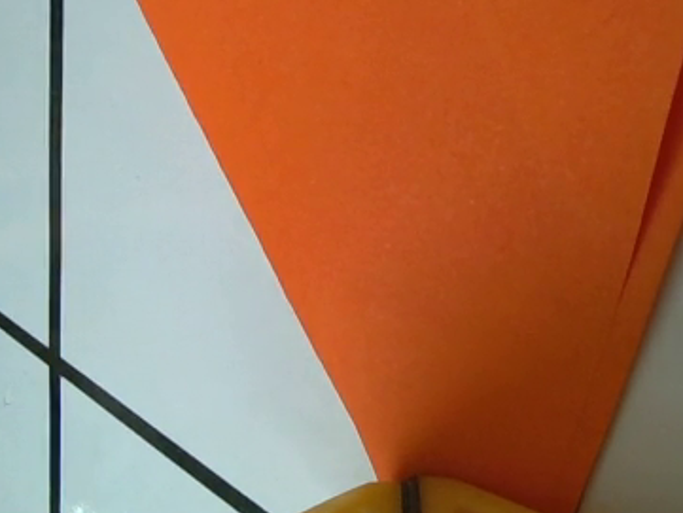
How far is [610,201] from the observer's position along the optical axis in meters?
0.07

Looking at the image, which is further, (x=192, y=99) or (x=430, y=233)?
(x=192, y=99)

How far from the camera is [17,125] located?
0.452ft

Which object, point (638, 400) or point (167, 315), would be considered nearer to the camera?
point (638, 400)

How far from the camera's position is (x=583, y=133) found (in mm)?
67

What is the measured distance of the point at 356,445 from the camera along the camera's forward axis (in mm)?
100

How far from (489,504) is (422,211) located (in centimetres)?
3.3

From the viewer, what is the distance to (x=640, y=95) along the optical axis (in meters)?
0.06

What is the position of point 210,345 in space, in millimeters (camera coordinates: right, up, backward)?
(-19, -13, -115)

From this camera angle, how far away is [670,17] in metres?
0.06

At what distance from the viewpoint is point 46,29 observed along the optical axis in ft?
0.41

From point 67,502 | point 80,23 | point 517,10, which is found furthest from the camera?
point 67,502

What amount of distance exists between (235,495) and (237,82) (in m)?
0.06

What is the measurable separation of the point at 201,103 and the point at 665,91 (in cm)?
6.2

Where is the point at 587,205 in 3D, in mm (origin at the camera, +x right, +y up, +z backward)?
(23, 5, -68)

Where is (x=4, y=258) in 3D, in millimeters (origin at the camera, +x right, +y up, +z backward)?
(-66, 0, -152)

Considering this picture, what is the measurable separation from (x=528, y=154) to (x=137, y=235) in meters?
0.07

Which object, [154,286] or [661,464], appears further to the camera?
[154,286]

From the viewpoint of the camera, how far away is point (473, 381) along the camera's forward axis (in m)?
0.08

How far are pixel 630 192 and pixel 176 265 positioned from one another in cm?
7.2

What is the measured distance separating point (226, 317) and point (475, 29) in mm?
58

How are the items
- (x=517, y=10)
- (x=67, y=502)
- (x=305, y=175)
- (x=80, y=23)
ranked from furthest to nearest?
(x=67, y=502), (x=80, y=23), (x=305, y=175), (x=517, y=10)

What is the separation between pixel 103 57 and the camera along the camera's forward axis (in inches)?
4.61
